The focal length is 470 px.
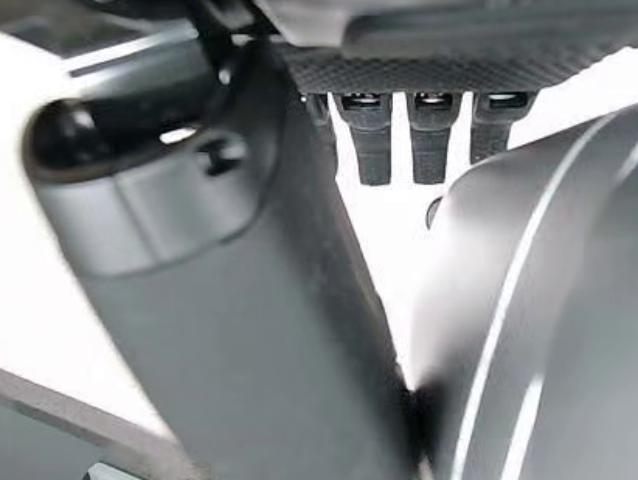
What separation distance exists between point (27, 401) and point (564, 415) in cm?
80.7

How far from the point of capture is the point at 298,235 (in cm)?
6.9

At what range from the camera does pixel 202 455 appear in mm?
83

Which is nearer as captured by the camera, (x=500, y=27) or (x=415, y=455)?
(x=500, y=27)

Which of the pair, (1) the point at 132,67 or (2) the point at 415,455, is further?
(2) the point at 415,455

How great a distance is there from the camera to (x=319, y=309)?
0.074m

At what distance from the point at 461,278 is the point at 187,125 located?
2.10 inches

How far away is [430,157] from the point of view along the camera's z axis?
0.582 feet

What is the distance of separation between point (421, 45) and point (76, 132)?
5.0 centimetres

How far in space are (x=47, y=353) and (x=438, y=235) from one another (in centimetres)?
75.1

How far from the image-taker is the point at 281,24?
6.7cm

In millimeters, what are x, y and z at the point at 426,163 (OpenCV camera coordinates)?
(43, -31, 186)

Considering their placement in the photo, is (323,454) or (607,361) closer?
(607,361)

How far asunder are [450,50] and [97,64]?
0.050m

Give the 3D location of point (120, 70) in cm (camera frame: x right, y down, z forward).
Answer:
(-2.5, -2.2, 6.4)

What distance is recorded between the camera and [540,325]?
0.064 metres

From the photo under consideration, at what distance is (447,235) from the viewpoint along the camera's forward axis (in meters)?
0.095

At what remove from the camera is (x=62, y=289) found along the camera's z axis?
69.1 cm

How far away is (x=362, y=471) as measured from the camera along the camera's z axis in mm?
89

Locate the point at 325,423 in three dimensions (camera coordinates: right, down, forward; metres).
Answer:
(0.001, 0.031, 0.082)

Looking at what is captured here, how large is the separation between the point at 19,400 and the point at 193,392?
768 mm
